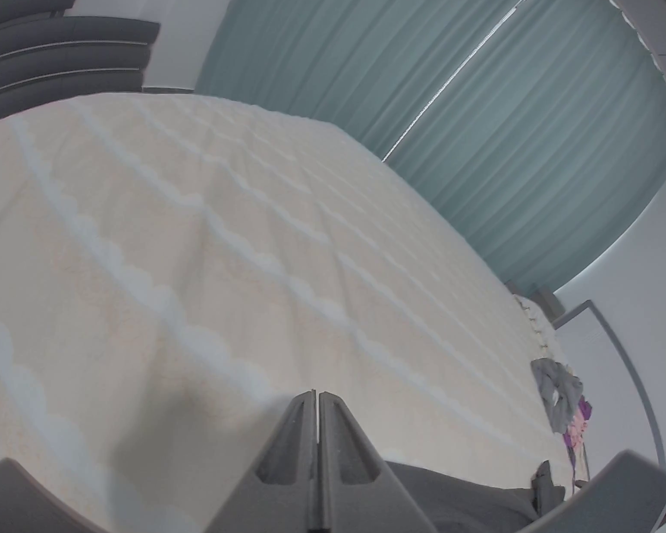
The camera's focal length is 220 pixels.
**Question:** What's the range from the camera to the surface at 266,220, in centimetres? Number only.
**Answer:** 19.9

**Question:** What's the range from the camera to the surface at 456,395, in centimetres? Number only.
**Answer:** 20.1

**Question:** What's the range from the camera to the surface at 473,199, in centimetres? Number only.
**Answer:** 131.7

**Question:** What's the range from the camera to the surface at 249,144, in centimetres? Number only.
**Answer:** 29.5

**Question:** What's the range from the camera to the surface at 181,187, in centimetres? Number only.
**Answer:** 16.1

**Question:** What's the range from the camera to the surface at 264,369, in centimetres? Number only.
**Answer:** 11.0

